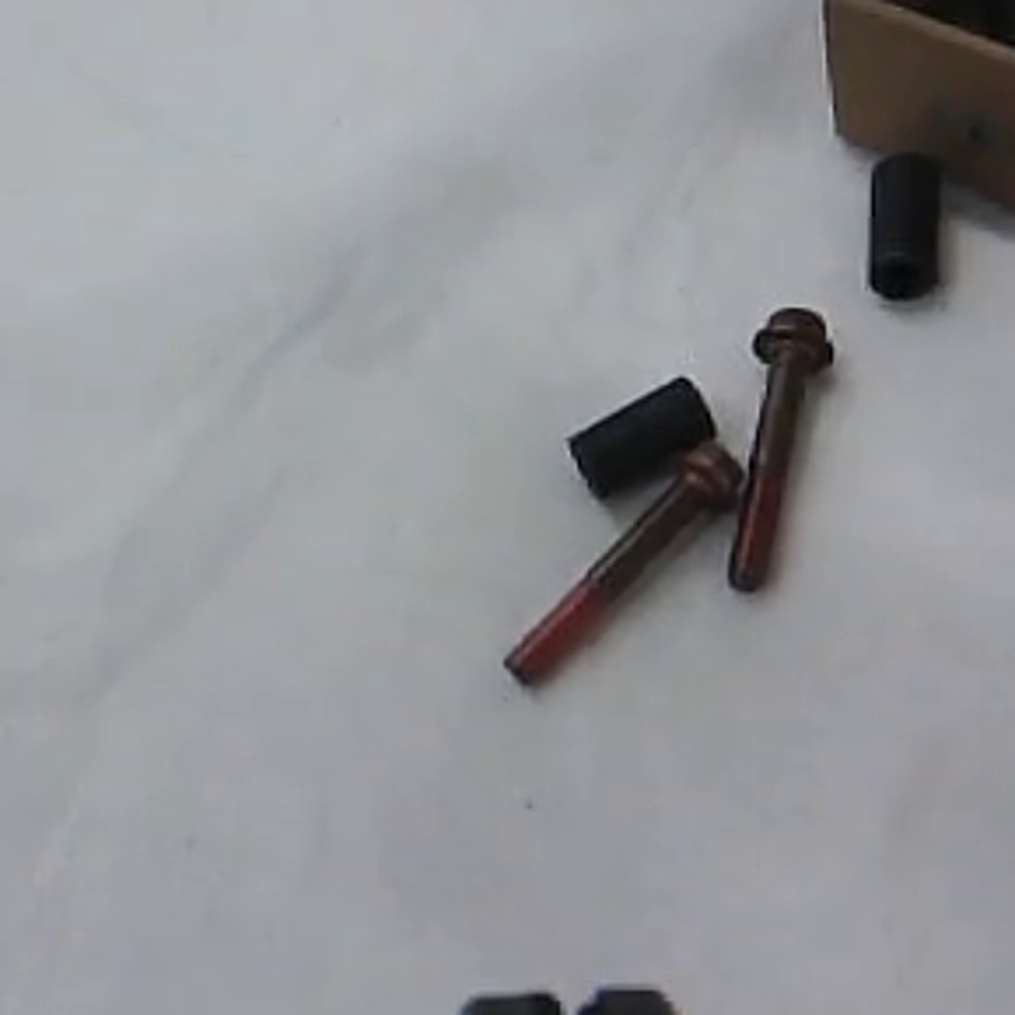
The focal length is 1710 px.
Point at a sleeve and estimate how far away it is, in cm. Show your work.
Location: (642, 435)
Opposite edges: (579, 475), (705, 406)
Span in pixels = √((705 − 579)² + (475 − 406)²) = 144 px
True span ≈ 3.5 cm
Distance from the camera = focal length × true span / span in pixels = 1710 × 3.5 / 144 = 41.6 cm
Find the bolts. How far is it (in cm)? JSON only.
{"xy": [617, 568], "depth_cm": 40.6}
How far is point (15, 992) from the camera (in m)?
0.40
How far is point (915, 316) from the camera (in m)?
0.43
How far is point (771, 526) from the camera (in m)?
0.41
